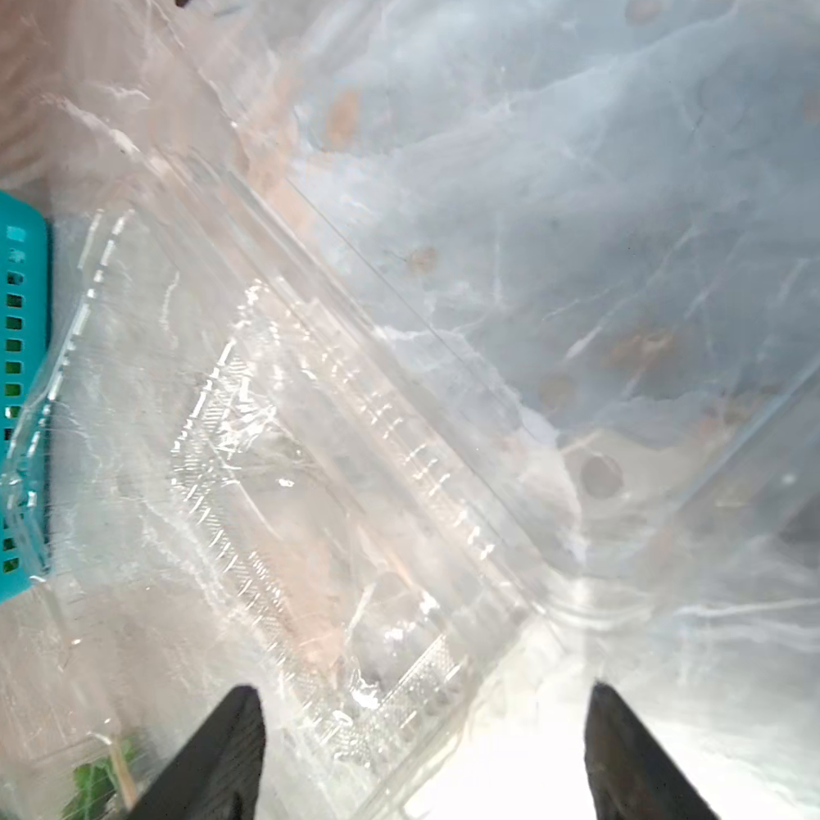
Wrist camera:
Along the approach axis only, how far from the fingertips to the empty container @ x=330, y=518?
3.6in.
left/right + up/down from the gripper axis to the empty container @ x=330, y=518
1.3in left, 1.2in down.
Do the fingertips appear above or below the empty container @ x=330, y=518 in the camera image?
Below.
